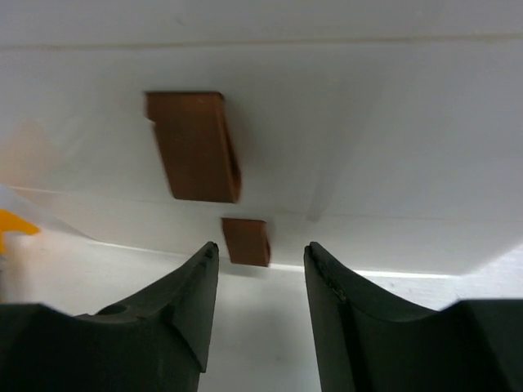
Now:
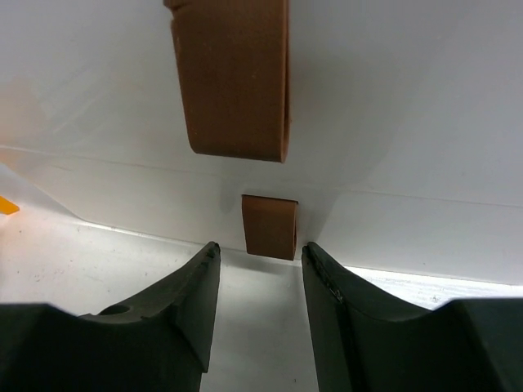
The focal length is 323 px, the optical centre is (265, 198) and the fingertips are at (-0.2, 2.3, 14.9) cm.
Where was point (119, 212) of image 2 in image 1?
[127, 231]
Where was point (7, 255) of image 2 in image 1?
[32, 268]
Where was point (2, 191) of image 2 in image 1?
[24, 216]
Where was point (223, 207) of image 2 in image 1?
[209, 225]
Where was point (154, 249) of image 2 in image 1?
[157, 261]
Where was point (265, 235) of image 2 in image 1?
[242, 246]
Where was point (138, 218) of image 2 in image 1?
[140, 237]
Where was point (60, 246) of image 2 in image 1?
[78, 260]
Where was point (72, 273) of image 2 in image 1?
[89, 283]
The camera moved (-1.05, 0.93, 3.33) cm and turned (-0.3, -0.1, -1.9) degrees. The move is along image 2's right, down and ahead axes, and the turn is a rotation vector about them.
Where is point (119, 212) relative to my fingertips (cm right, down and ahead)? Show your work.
Same point in image 1: (127, 231)
Lens distortion: small
Without the rotation = (127, 231) rotated by (0.3, 0.1, 1.9) degrees = (127, 225)
Shift in y = 225 - 212 = 13 px
Pixels from centre = 225 - 198 = 27 px
Depth = (focal length · move down - pixels from centre · move ahead) / shift = (323 · 0.93 - 27 · 3.33) / 13 = (300.39 - 89.91) / 13 = 210.48 / 13 = 16.2 cm
Right of the camera = (x - centre x) · depth / focal length = (119 - 265) · 16.2 / 323 = -7.3 cm
Down from the camera = (y - centre y) · depth / focal length = (212 - 198) · 16.2 / 323 = 0.7 cm
Offset = (right, down, depth) - fingertips = (-7.3, 0.7, 16.2) - (-0.2, 2.3, 14.9) = (-7.1, -1.6, 1.3) cm
Would closing now pinch that exact spot? no
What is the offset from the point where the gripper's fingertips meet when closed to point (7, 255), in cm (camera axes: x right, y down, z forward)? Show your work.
Same point in image 1: (32, 268)
Lens distortion: small
Without the rotation = (32, 268) rotated by (0.3, 0.1, 1.9) degrees = (31, 258)
Shift in x = 31 - 7 = 24 px
Pixels from centre = 31 - 265 = -234 px
Depth = (focal length · move right - pixels from centre · move ahead) / shift = (323 · (-1.05) - (-234) · 3.33) / 24 = (-339.15 - (-779.22)) / 24 = 440.07 / 24 = 18.3 cm
Right of the camera ≈ -14.8 cm
Down from the camera ≈ 3.3 cm
Offset = (right, down, depth) - fingertips = (-14.8, 3.3, 18.3) - (-0.2, 2.3, 14.9) = (-14.6, 1.0, 3.4) cm
Would closing now pinch that exact spot? no
